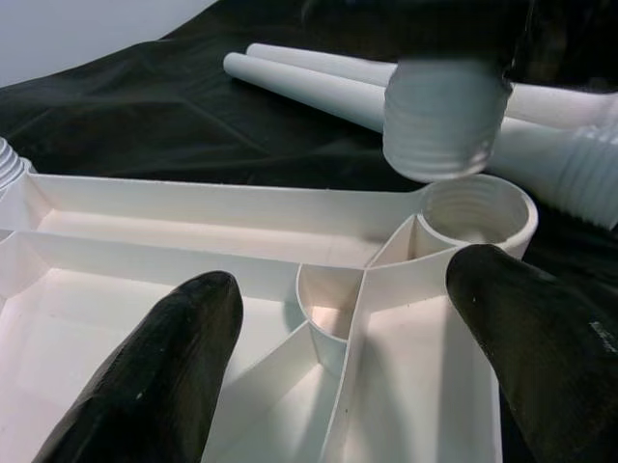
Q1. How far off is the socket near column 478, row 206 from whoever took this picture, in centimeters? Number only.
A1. 18.0

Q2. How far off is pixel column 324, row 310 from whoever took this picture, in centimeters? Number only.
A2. 16.8

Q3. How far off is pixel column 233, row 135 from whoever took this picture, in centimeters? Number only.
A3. 28.1

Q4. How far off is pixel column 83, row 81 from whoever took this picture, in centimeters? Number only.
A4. 37.1

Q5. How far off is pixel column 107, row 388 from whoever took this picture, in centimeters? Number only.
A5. 5.8

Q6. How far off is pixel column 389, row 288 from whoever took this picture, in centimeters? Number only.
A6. 16.0

